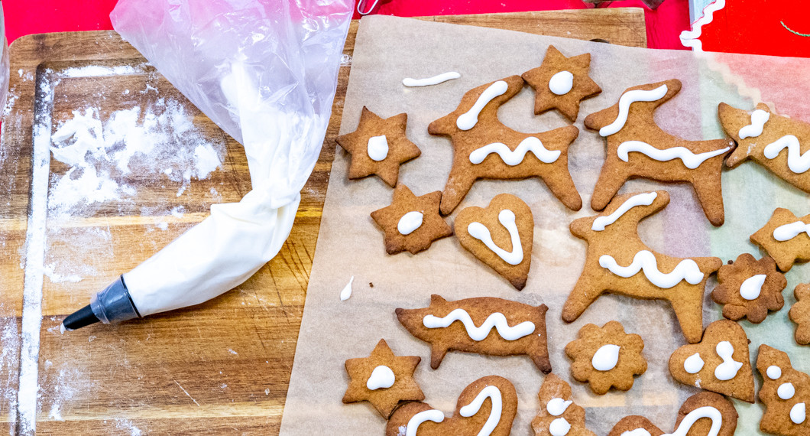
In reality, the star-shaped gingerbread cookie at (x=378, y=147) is 5.2 cm wide.
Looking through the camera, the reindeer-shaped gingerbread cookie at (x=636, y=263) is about 59.2 cm away.
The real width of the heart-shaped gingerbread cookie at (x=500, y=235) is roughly 5.2 cm.
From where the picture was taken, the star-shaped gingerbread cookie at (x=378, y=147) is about 60.6 cm away.
